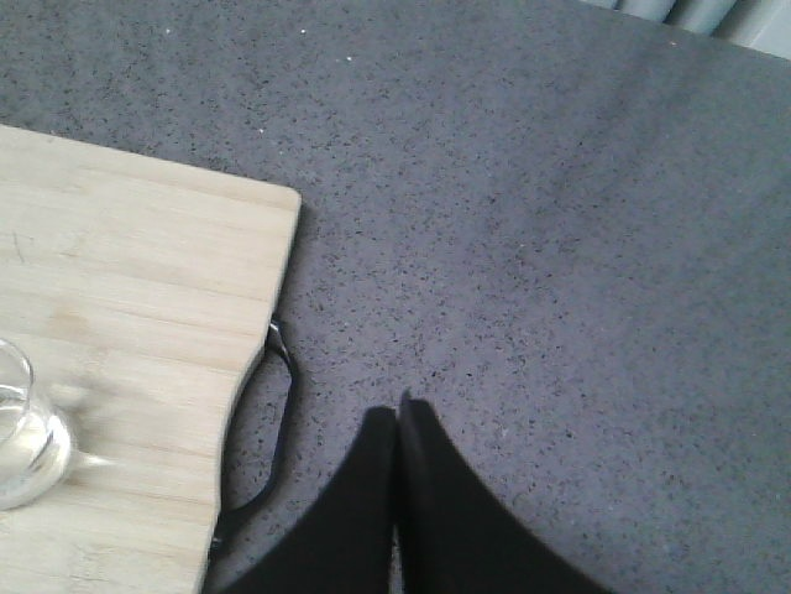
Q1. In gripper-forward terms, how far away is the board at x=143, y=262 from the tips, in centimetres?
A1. 19.4 cm

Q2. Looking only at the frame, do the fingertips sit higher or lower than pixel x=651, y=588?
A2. higher

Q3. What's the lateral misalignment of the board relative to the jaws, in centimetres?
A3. left 12.6 cm

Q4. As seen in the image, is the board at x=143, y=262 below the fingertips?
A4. no

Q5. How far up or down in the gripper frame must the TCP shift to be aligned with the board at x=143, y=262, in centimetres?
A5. down 2.7 cm

